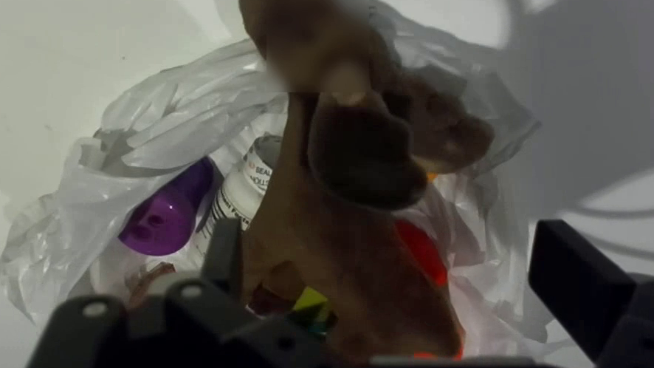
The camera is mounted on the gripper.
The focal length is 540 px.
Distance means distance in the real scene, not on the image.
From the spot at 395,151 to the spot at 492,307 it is 16.1 centimeters.
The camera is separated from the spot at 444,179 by 30.2 centimeters.
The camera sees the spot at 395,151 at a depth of 20.2 centimeters.
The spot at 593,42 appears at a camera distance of 27.6 centimeters.
